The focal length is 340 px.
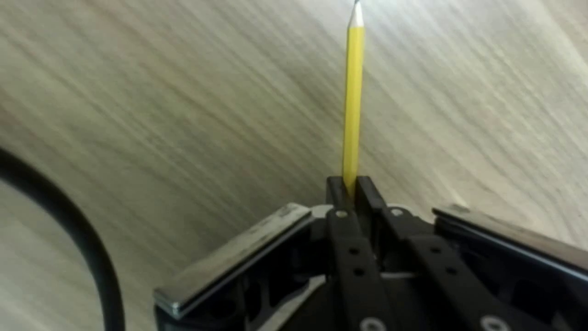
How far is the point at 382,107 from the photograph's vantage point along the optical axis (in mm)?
220

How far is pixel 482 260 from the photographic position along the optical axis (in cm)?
11.0

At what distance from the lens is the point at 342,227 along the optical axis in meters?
0.119

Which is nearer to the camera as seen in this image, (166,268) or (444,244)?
(444,244)

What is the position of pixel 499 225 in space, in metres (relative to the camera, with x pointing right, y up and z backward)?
(0.074, -0.022, -0.123)

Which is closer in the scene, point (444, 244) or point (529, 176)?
point (444, 244)

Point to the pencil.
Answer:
(354, 101)

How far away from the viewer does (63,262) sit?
0.282 meters

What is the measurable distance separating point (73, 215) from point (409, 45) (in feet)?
0.899

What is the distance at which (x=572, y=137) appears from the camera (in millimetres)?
220

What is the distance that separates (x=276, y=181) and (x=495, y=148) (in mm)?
150

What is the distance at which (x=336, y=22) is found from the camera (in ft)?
0.673

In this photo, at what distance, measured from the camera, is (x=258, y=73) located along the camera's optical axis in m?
0.221

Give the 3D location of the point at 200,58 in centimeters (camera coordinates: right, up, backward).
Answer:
(-6.2, 7.1, -21.9)

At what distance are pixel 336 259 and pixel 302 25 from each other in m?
0.159

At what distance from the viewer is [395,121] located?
222mm

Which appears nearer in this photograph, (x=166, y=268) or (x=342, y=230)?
(x=342, y=230)

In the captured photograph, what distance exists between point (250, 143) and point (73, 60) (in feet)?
0.423
